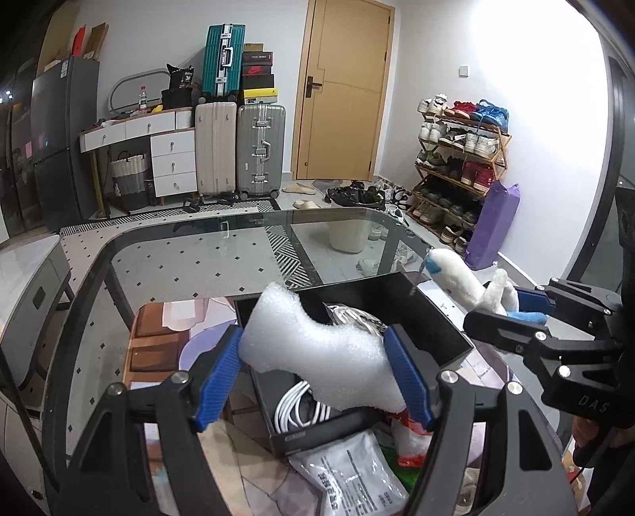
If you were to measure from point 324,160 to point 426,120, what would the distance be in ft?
3.775

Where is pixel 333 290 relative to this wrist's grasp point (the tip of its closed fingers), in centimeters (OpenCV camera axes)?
(1.6, -1.1, 9.4)

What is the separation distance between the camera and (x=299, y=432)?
11.4 centimetres

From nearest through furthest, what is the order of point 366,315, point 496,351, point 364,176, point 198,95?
point 366,315
point 496,351
point 198,95
point 364,176

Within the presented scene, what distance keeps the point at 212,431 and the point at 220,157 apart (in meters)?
1.764

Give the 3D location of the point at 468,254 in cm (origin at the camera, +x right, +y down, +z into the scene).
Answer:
(95.2, -6.2, 131.9)

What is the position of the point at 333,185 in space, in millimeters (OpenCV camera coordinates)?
(168, -771, 2294)

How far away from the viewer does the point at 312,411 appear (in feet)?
0.599

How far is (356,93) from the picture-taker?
78.13 inches

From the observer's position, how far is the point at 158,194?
1518mm

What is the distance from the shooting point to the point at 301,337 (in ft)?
0.332

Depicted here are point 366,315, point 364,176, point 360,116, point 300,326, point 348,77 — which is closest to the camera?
point 300,326

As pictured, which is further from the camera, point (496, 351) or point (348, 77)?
point (348, 77)

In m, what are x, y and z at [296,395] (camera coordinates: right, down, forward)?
(-0.016, 0.108, 0.178)

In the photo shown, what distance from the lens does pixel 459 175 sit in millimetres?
1344

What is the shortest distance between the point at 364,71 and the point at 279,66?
84.9cm

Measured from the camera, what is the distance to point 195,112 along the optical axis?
1.283 meters

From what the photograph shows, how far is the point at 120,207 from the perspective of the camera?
150.8 cm

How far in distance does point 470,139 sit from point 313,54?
158.4 centimetres

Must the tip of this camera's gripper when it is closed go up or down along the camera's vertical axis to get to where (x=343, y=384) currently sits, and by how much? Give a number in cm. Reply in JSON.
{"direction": "down", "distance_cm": 2.0}

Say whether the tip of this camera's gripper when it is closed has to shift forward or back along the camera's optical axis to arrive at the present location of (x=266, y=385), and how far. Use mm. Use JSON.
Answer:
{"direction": "forward", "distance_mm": 75}

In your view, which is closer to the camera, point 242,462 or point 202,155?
point 242,462

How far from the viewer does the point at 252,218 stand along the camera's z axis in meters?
0.525

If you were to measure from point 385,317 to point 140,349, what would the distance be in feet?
0.919

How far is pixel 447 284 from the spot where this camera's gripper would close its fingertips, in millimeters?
83

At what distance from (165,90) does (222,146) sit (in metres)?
0.659

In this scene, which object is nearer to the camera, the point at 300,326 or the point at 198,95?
the point at 300,326
